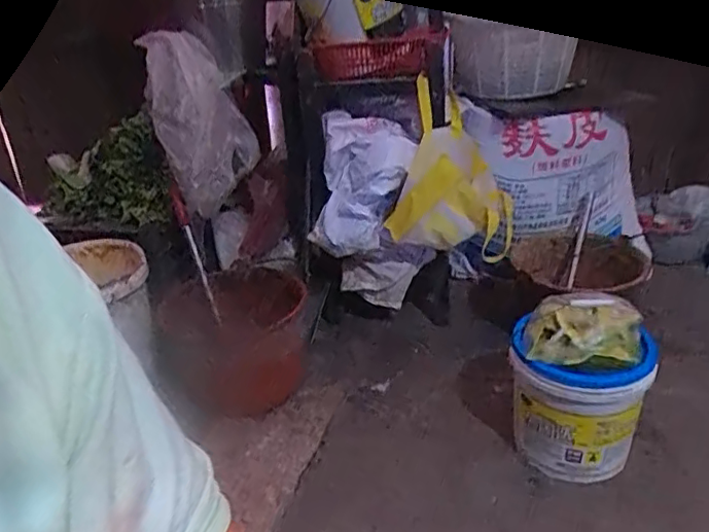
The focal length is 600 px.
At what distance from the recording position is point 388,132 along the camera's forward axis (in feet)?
4.066

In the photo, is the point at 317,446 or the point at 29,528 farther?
the point at 317,446

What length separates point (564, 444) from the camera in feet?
3.551

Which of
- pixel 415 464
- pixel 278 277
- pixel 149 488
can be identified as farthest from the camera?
pixel 278 277

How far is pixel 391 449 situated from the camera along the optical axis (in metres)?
1.292

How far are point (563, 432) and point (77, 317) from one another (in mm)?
1005

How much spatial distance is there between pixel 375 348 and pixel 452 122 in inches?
24.64

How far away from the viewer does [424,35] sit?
1.205 meters

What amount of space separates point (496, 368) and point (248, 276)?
631 mm

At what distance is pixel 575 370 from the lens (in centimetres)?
102.2

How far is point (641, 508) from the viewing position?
1091 millimetres

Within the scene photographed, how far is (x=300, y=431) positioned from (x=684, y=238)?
1.215 m

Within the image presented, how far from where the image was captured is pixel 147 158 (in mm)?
1374

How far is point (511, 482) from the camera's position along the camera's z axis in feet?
3.764

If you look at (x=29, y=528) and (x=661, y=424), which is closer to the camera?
(x=29, y=528)

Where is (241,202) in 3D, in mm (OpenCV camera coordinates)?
(-296, -166, 1561)

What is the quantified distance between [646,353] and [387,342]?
69.8 cm

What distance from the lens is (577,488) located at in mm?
1117

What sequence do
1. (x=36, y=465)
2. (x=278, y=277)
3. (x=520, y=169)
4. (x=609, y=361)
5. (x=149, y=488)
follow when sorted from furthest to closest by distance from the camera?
(x=520, y=169) > (x=278, y=277) > (x=609, y=361) > (x=149, y=488) > (x=36, y=465)

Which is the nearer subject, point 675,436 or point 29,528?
point 29,528

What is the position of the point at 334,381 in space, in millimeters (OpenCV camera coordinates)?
(-46, 267, 1384)

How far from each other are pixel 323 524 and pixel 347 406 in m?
0.307

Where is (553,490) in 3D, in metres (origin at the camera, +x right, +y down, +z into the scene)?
(0.370, 0.419, 1.122)
